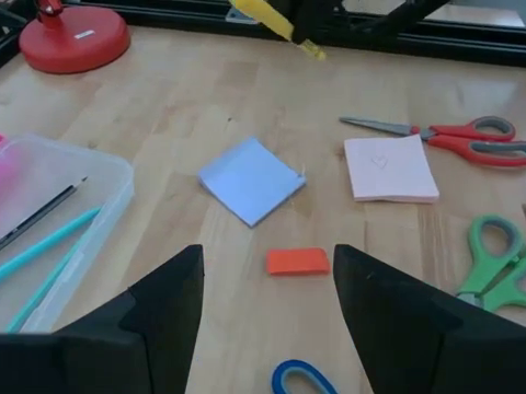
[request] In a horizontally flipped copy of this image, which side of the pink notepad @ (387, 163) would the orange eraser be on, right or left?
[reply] Right
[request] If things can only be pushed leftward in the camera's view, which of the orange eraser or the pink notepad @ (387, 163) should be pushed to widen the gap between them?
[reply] The orange eraser
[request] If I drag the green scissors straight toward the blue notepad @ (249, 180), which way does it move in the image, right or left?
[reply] Left
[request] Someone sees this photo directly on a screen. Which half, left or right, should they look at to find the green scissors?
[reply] Right
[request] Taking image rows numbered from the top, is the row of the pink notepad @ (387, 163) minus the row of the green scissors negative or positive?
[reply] Negative
